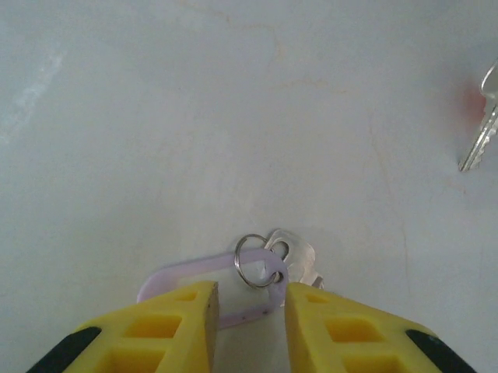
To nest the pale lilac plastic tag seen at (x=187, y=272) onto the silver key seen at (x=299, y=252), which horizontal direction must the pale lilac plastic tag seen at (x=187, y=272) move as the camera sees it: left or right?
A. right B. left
A.
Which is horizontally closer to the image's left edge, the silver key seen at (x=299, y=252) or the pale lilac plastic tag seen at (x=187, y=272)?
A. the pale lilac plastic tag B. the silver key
A.
